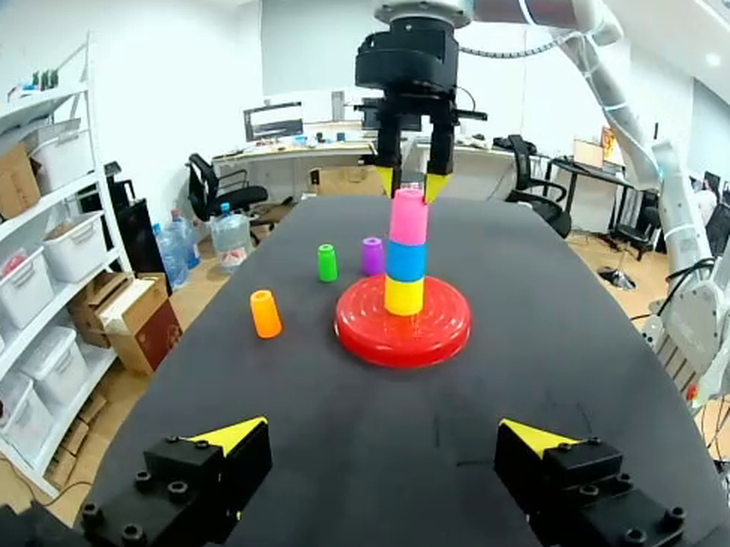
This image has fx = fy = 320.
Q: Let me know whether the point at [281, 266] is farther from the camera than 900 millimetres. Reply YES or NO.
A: NO.
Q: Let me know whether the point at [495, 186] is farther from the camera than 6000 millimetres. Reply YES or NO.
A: NO.
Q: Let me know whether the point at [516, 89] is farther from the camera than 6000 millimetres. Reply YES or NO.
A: NO.
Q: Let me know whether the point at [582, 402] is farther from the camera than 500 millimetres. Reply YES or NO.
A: NO.
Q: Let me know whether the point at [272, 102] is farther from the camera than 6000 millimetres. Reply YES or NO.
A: NO.
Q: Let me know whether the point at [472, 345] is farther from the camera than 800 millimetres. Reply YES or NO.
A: NO.
